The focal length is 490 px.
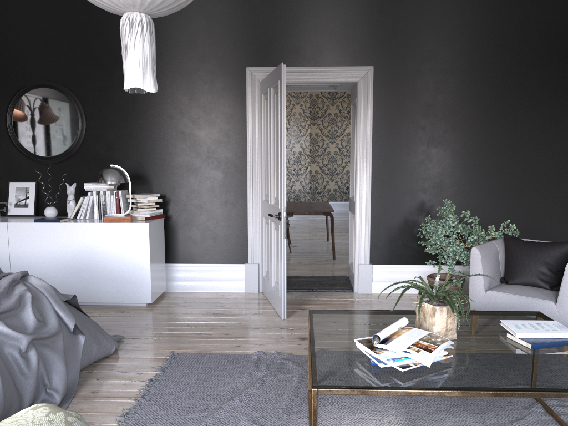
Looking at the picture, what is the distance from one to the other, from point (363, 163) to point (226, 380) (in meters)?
3.02

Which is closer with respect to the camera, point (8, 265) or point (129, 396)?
point (129, 396)

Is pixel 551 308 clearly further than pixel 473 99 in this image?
No

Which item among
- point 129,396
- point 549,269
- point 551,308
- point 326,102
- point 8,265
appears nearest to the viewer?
point 129,396

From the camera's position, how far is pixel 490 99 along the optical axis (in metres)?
5.36

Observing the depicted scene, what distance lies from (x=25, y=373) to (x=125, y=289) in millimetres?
2232

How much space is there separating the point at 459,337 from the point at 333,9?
3984 mm

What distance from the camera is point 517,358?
2340 mm

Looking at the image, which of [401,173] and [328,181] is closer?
[401,173]

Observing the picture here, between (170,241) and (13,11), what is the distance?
306cm

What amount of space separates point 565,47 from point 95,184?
527cm

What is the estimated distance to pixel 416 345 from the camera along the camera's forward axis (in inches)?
88.1

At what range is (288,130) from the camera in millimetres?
13980

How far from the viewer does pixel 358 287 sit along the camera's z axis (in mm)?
5622

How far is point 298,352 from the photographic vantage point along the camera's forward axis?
12.8 feet

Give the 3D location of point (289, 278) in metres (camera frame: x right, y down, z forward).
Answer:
(0.07, 0.71, 6.28)

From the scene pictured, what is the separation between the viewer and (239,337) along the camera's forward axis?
422cm

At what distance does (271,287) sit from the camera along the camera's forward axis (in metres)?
5.15

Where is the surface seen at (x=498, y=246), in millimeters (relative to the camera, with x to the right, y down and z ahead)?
(1881, 208, 4314)

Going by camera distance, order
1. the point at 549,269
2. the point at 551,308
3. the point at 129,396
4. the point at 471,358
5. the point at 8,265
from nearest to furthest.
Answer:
the point at 471,358 < the point at 129,396 < the point at 551,308 < the point at 549,269 < the point at 8,265

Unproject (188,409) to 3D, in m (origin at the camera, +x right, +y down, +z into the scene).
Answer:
(-0.58, 1.13, 2.99)

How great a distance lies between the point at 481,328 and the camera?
276cm

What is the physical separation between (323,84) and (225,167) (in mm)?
1441
